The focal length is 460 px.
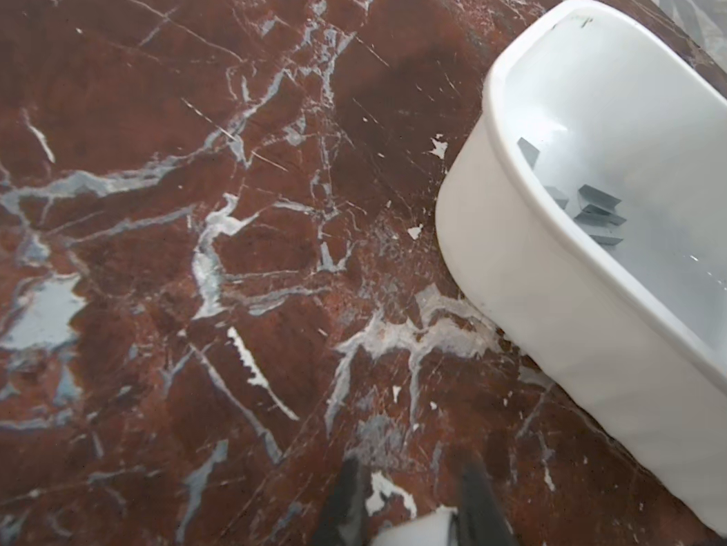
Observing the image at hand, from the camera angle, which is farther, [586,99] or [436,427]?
[586,99]

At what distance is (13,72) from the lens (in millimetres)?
156

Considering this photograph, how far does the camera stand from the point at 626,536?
16.4 centimetres

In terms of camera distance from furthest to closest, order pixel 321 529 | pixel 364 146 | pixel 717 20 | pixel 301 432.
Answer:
pixel 717 20
pixel 364 146
pixel 301 432
pixel 321 529

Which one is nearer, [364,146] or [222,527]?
[222,527]

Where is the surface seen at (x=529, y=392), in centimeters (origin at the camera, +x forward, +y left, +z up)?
(17.4, -6.4, -4.2)

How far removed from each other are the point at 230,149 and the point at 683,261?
0.24 metres

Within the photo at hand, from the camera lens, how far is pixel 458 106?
233 millimetres

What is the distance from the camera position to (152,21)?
0.604 ft

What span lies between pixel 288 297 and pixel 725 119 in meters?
0.23

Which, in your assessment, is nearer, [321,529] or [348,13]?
[321,529]

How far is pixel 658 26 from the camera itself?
40.3cm

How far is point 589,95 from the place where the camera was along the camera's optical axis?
0.24 metres

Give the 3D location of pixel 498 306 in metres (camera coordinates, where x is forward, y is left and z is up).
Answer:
(0.164, -0.049, -0.011)

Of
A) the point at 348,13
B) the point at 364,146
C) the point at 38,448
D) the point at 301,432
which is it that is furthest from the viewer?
the point at 348,13

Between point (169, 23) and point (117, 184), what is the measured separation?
2.96 inches

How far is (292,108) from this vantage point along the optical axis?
0.19 metres

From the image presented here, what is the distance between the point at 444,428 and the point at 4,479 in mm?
113

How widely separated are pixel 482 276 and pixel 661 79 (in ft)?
0.52

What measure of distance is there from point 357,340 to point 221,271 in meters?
0.05

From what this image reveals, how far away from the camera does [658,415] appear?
143mm

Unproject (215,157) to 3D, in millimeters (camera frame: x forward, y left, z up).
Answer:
(169, 51, 39)

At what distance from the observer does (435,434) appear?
155mm
